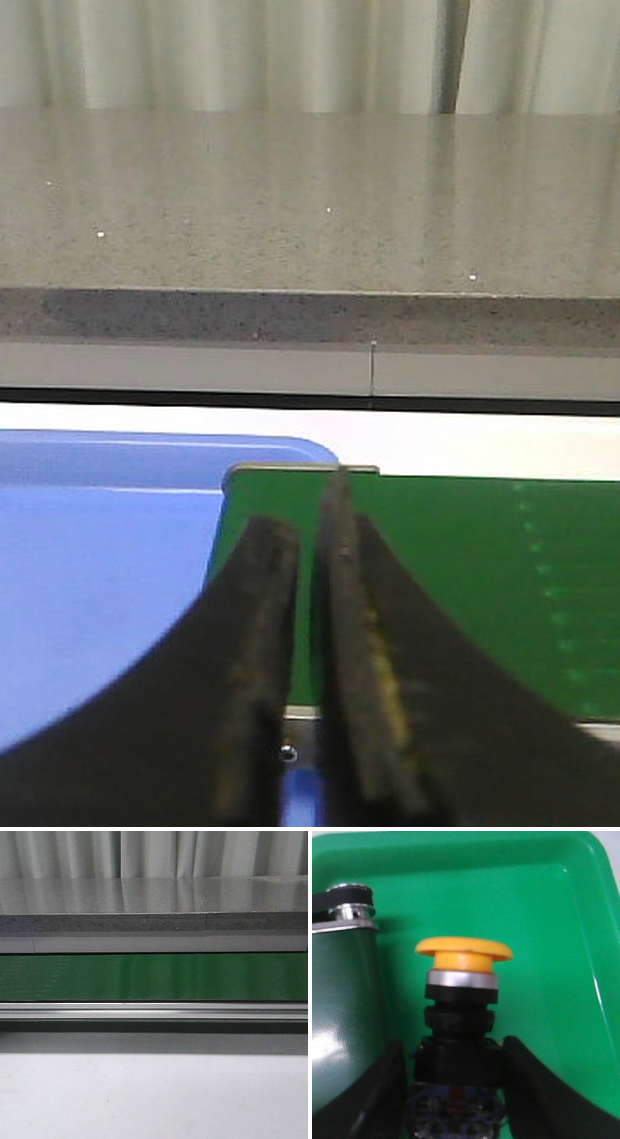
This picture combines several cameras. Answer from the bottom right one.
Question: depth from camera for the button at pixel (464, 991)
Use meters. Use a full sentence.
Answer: Relative to the camera, the button at pixel (464, 991) sits at a depth of 0.112 m.

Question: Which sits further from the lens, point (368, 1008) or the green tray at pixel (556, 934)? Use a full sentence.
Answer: For the green tray at pixel (556, 934) versus point (368, 1008), the deeper object is the green tray at pixel (556, 934).

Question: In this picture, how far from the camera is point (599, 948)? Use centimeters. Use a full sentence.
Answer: Along the camera's viewing axis, point (599, 948) is 29.1 cm out.

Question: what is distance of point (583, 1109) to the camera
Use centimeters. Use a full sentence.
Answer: Relative to the camera, point (583, 1109) sits at a depth of 7.2 cm.

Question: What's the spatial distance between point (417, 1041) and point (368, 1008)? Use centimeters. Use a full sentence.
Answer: The 3D distance between point (417, 1041) and point (368, 1008) comes to 7.6 cm.

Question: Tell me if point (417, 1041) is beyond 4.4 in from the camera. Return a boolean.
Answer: true

